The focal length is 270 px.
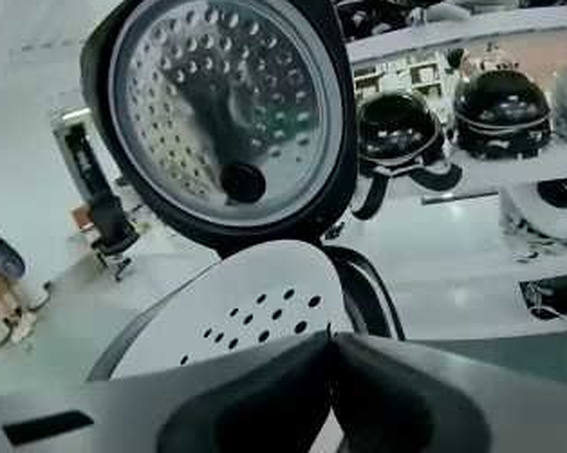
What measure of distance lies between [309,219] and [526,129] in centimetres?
77.3

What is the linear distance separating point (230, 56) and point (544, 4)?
2.917 ft

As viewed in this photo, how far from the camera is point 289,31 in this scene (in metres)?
0.17

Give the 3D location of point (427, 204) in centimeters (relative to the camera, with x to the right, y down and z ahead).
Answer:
(77.3, -11.0, 133.9)

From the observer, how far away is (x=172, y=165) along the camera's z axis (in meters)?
0.28

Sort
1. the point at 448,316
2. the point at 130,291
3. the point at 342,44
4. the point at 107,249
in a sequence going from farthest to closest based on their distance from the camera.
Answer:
1. the point at 107,249
2. the point at 130,291
3. the point at 448,316
4. the point at 342,44

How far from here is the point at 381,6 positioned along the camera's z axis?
580 millimetres

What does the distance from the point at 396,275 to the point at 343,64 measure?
0.98 meters

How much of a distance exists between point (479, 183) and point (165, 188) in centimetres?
80.8

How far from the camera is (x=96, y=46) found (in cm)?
21.0

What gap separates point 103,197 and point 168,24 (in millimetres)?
4172

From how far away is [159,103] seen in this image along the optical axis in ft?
0.80

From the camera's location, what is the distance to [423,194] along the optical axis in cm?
70.5

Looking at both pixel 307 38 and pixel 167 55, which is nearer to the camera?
pixel 307 38

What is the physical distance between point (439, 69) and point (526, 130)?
521.4 cm

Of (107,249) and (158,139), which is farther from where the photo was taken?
(107,249)

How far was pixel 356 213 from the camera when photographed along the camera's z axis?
759mm

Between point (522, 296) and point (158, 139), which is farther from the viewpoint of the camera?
point (522, 296)

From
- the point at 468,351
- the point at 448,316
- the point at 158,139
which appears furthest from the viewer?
the point at 448,316

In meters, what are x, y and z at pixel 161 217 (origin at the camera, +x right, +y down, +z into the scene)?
(-0.142, -0.009, 0.312)

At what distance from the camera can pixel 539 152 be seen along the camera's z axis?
58.9cm

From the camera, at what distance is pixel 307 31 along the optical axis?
0.17m

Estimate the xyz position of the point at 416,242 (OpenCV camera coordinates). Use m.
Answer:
(0.584, 0.080, 1.117)
